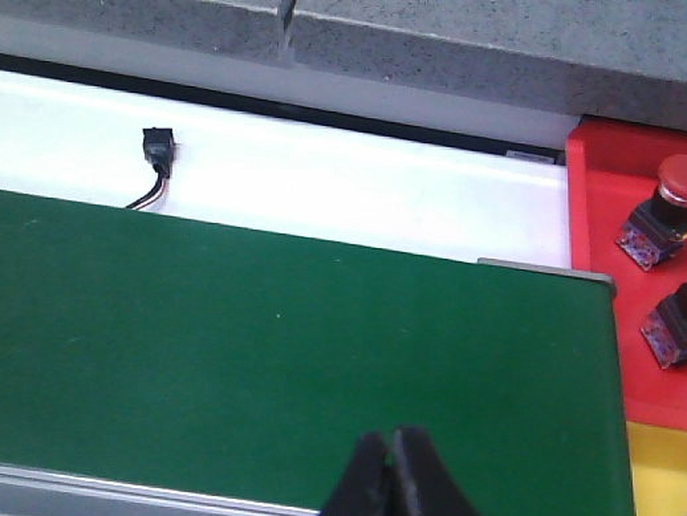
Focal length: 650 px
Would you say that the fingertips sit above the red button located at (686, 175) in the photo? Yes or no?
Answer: no
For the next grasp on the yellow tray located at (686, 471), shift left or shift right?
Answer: right
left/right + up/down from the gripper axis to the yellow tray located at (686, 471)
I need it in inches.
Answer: 6.5 inches to the right and 5.9 inches down
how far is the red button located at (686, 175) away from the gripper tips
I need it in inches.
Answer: about 14.2 inches
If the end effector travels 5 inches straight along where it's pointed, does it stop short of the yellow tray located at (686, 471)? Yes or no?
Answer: yes
